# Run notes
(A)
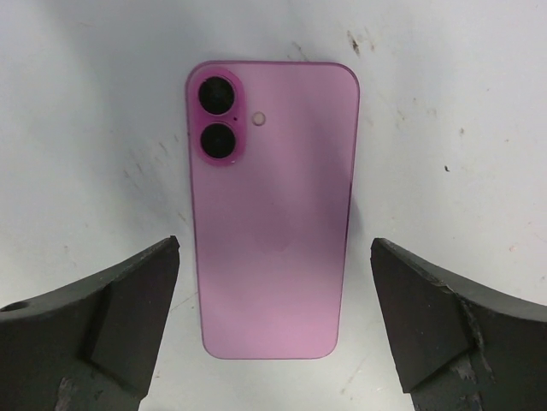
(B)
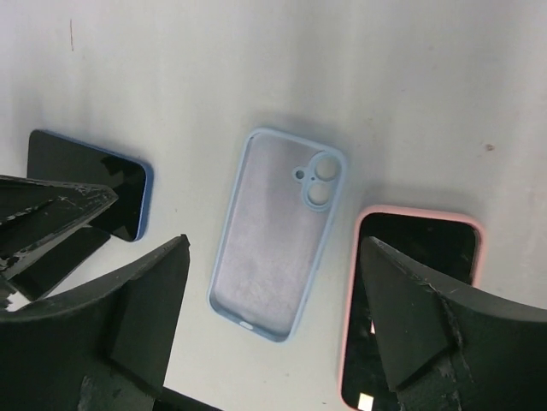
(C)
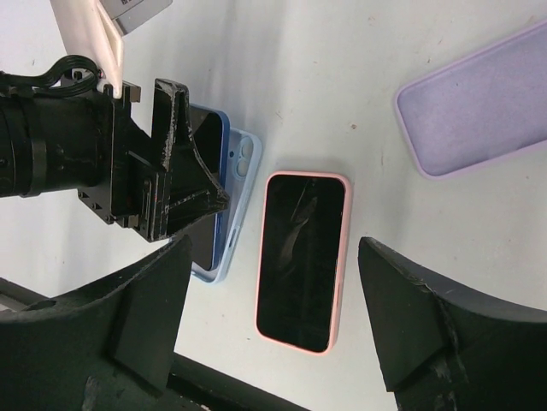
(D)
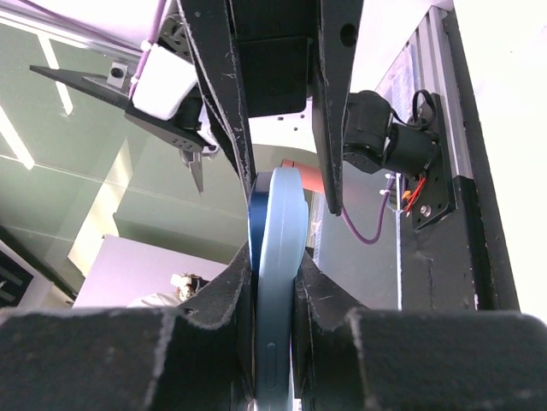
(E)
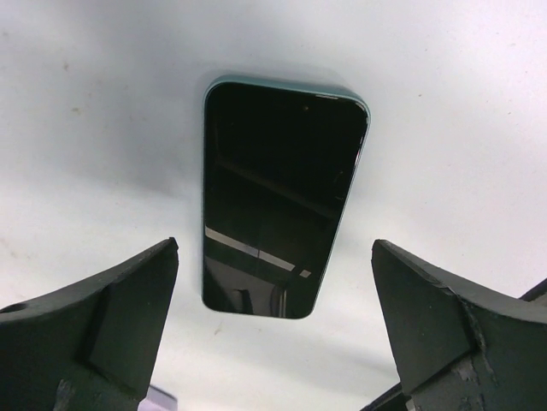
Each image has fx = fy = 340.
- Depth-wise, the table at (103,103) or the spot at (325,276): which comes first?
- The table at (103,103), by the look of it.
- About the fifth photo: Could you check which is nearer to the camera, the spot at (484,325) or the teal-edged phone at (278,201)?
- Should be the spot at (484,325).
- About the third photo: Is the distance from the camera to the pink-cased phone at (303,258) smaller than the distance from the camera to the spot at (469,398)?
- no
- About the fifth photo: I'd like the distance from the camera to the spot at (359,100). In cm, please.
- Roughly 14.6 cm.
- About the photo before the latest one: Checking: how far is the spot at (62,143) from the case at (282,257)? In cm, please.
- 207.3 cm or so.
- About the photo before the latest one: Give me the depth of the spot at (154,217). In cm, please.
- The spot at (154,217) sits about 212.5 cm away.
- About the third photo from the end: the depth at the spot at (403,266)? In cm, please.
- Maybe 10.7 cm.
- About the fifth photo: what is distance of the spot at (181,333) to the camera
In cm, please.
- Somewhere near 23.9 cm.
